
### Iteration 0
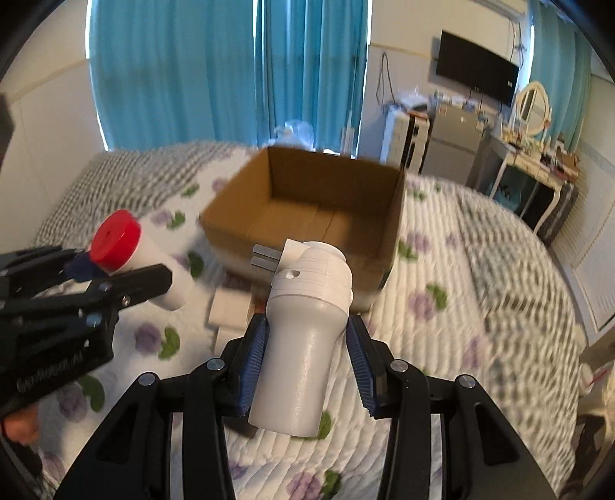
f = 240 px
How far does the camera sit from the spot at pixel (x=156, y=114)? 89.0 centimeters.
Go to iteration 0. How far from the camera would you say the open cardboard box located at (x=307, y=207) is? 41.2 centimeters.
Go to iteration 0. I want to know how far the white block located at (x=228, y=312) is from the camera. 27.9 centimeters.

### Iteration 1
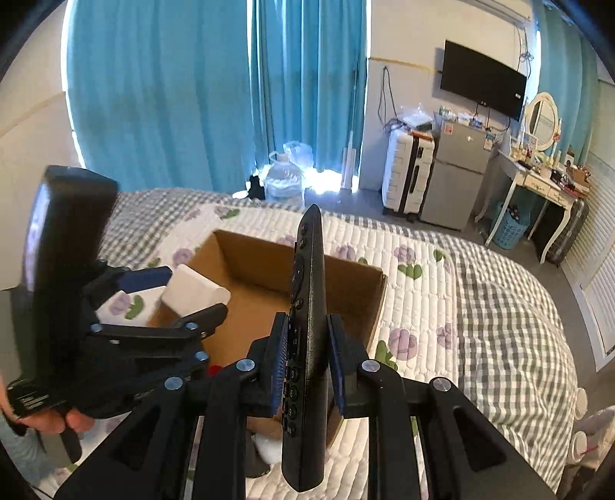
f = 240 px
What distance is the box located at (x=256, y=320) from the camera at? 32.6 centimeters.
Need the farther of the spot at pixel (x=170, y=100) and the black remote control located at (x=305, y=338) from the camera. The spot at pixel (x=170, y=100).
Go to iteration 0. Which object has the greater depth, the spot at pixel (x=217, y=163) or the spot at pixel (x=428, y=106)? The spot at pixel (x=428, y=106).

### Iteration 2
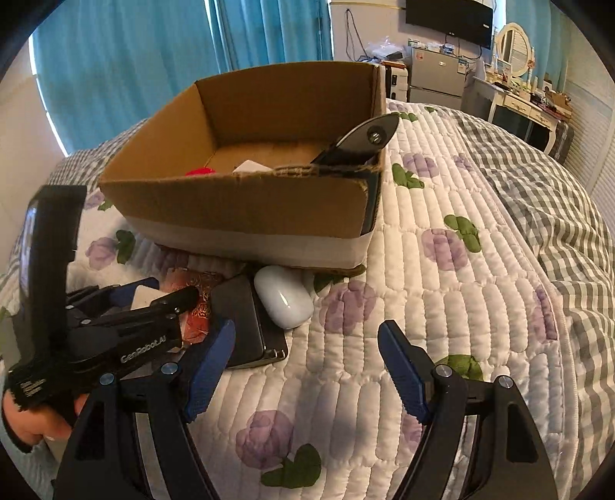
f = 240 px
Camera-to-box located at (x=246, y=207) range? 12.2 centimeters.
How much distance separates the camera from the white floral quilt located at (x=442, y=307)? 14.3 centimeters.

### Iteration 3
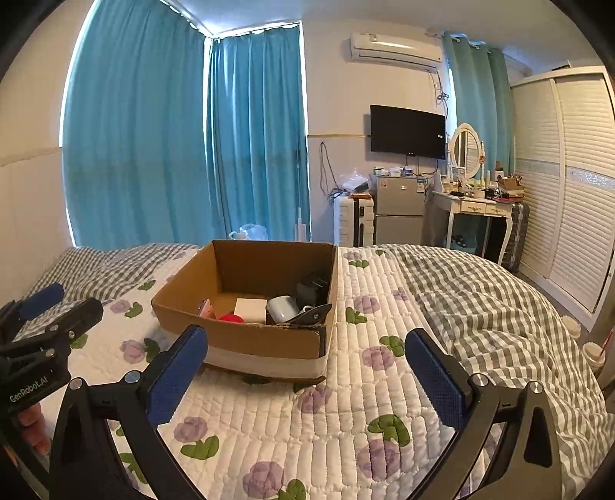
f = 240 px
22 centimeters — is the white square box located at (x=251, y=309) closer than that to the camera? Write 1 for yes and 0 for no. 0
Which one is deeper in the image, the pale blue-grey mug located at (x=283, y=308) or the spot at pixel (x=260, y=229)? The spot at pixel (x=260, y=229).
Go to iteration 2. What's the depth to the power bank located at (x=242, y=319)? 15.4 centimeters.
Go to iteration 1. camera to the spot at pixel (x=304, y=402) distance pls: 7.9 centimeters.
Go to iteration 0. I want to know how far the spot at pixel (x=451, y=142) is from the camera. 131.8 centimeters.
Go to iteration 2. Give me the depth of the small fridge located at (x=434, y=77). 103.4 centimeters.
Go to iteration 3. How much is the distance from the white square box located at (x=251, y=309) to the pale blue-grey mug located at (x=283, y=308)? 5.1 centimeters.
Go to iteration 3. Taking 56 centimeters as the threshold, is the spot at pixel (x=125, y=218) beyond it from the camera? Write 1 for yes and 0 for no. 1
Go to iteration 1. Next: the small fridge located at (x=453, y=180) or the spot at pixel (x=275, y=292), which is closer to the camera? The spot at pixel (x=275, y=292).
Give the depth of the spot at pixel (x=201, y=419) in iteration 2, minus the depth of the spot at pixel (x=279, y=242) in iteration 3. -24.7 centimeters.
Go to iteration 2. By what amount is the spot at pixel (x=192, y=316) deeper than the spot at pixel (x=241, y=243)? 3.1 centimeters.
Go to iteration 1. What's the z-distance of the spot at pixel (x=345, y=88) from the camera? 154.4 centimeters.
